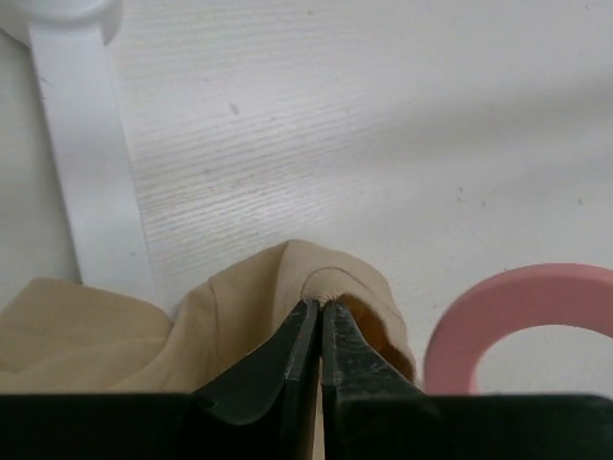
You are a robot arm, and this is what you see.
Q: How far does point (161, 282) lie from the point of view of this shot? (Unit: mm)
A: approx. 238 millimeters
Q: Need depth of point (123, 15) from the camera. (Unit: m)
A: approx. 0.258 meters
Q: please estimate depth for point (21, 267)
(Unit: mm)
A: approx. 221 millimeters
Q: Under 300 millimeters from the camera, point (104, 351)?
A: yes
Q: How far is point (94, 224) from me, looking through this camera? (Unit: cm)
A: approx. 21.5 centimeters
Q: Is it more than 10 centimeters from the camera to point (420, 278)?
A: yes
